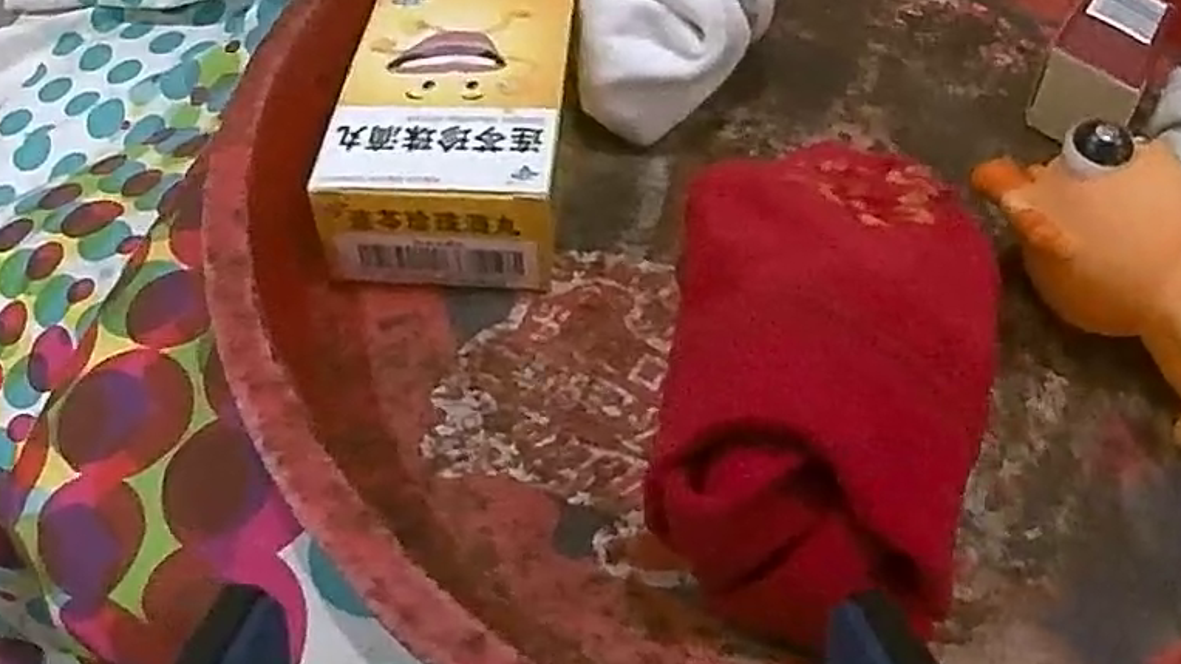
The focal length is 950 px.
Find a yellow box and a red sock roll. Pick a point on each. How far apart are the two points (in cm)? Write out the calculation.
Yellow box: at (441, 141), depth ≈ 19.4 cm
Red sock roll: at (812, 388), depth ≈ 12.9 cm
Offset across the image ≈ 7.6 cm
Depth offset = 19.4 − 12.9 = 6.5 cm
Total distance = √(offset across the image² + depth offset²) = √(7.6² + 6.5²) = 10.0 cm
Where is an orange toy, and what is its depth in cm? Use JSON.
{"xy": [1167, 264], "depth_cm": 16.2}
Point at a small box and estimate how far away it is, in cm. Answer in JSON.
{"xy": [1106, 48], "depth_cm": 21.7}
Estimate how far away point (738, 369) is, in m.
0.133
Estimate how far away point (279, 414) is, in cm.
14.3
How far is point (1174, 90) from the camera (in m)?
0.209
